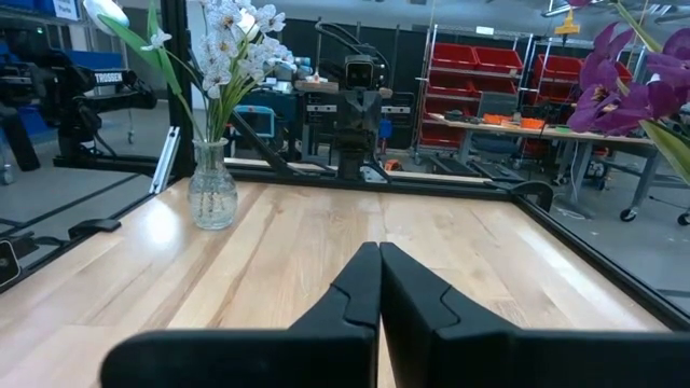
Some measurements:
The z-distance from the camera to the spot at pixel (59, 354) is 29.2 centimeters.
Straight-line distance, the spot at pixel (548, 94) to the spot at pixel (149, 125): 504.2 centimeters.
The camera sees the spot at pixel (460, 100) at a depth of 418.9 centimeters.
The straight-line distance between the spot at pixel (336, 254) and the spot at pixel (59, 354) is 30.6 centimeters.
